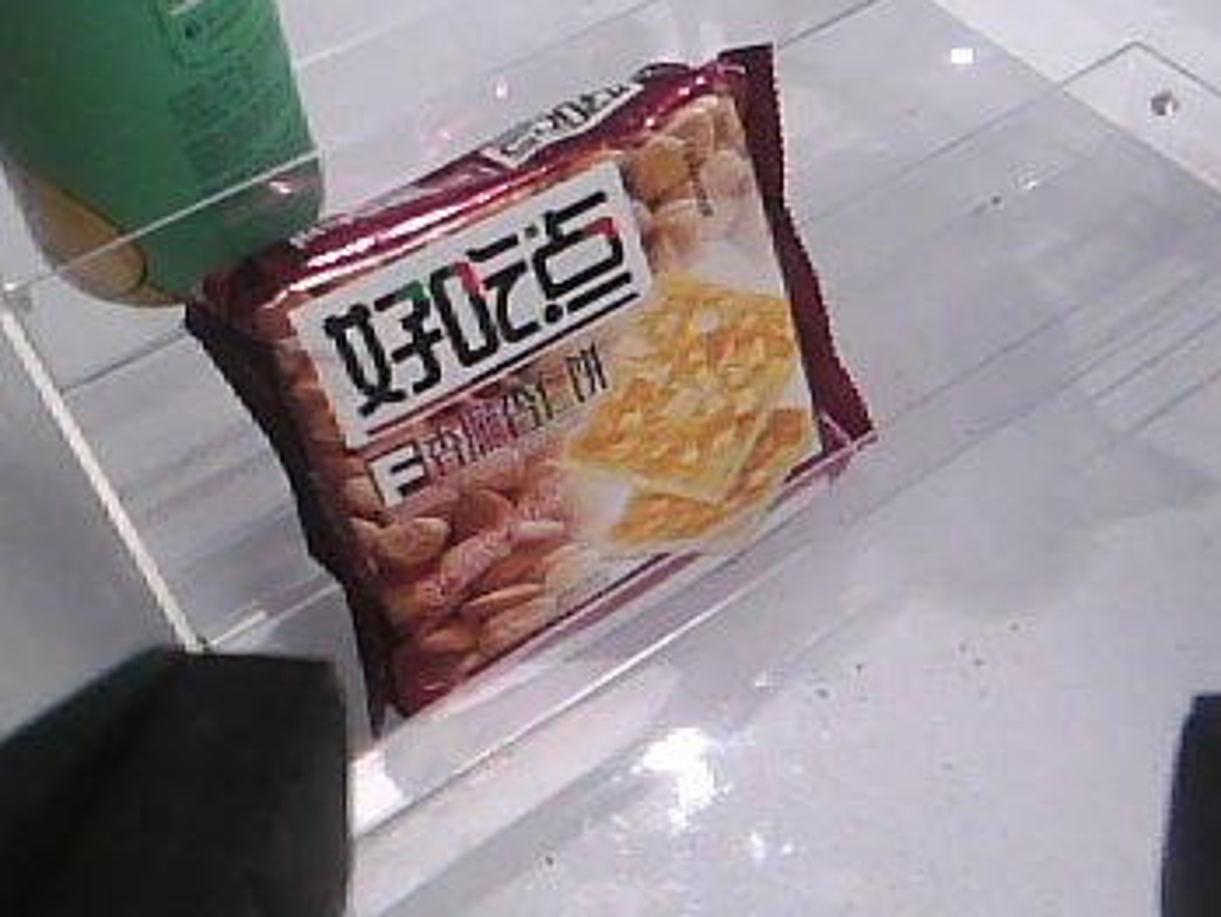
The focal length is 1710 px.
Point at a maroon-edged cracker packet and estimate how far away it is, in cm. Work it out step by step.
Pixel: (540, 379)
Opposite edges: (298, 501), (801, 255)
Apparent span = √((801 - 298)² + (501 - 255)²) = 560 px
Physical span ≈ 13.2 cm
Depth = focal length · physical span / apparent span = 1710 · 13.2 / 560 = 40.3 cm
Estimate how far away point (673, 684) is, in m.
0.429
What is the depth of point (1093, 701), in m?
0.422
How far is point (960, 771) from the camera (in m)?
0.410
